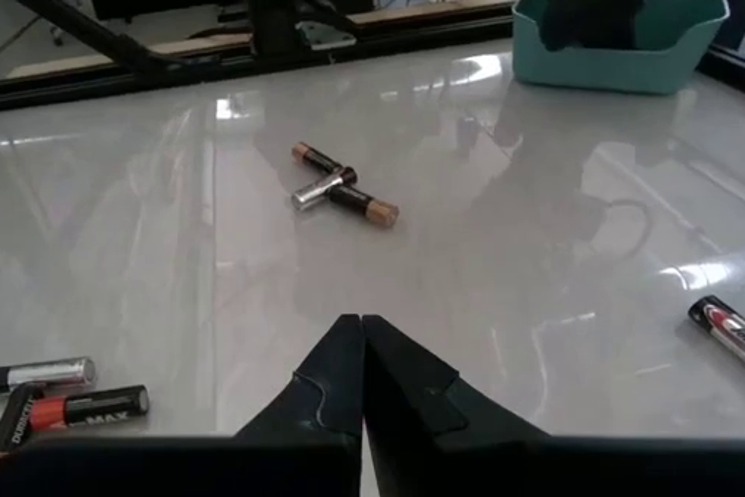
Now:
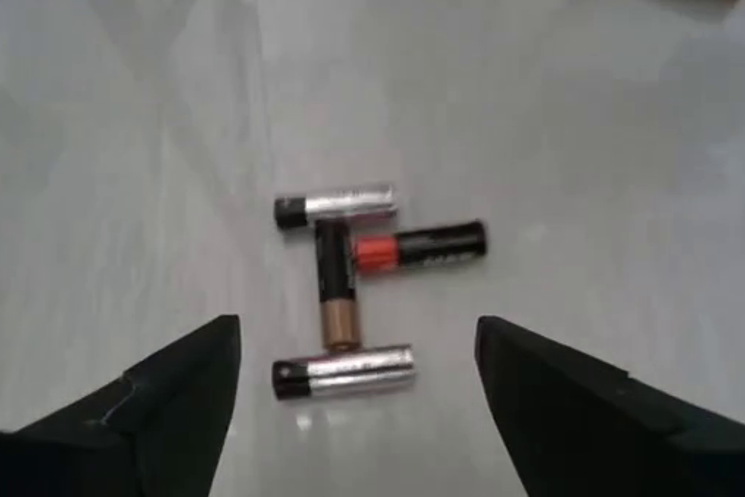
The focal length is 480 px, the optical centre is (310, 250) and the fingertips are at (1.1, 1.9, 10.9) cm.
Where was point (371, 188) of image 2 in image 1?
[65, 361]
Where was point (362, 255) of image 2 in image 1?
[35, 416]
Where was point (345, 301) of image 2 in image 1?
[1, 454]
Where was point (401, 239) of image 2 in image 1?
[68, 401]
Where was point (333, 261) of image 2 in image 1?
[10, 421]
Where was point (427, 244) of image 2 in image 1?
[88, 404]
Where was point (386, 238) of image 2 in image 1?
[59, 400]
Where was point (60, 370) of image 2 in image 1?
out of view
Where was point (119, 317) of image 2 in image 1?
out of view
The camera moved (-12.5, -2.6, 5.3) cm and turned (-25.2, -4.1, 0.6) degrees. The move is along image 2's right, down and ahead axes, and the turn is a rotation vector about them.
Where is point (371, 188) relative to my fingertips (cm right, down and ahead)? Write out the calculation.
In image 1: (65, 361)
Lens distortion: small
With the camera's turn undone = (65, 361) rotated by (25.2, 4.1, -0.6) degrees = (108, 149)
Disparity in x = 108 − 371 = -263 px
Pixels from centre = 108 − 310 = -202 px
Depth = (focal length × move right − pixels from centre × move ahead) / disparity = (480 × (-12.5) − (-202) × 5.3) / (-263) = (-6000 − (-1070.6)) / (-263) = -4929.4 / (-263) = 18.7 cm
Right of the camera = (x − centre x) × depth / focal length = (371 − 310) × 18.7 / 480 = 2.4 cm
Down from the camera = (y − centre y) × depth / focal length = (188 − 250) × 18.7 / 480 = -2.4 cm
Offset = (right, down, depth) − fingertips = (2.4, -2.4, 18.7) − (1.1, 1.9, 10.9) = (1.3, -4.3, 7.8) cm
Would the fingertips close on that exact spot? no
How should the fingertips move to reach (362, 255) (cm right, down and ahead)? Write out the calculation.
In image 1: (35, 416)
Lens distortion: small
With the camera's turn undone = (35, 416) rotated by (25.2, 4.1, -0.6) degrees = (92, 199)
Disparity in x = 92 − 362 = -270 px
Pixels from centre = 92 − 310 = -218 px
Depth = (focal length × move right − pixels from centre × move ahead) / disparity = (480 × (-12.5) − (-218) × 5.3) / (-270) = (-6000 − (-1155.4)) / (-270) = -4844.6 / (-270) = 17.9 cm
Right of the camera = (x − centre x) × depth / focal length = (362 − 310) × 17.9 / 480 = 1.9 cm
Down from the camera = (y − centre y) × depth / focal length = (255 − 250) × 17.9 / 480 = 0.2 cm
Offset = (right, down, depth) − fingertips = (1.9, 0.2, 17.9) − (1.1, 1.9, 10.9) = (0.8, -1.7, 7.0) cm
Would the fingertips close on that exact spot? no
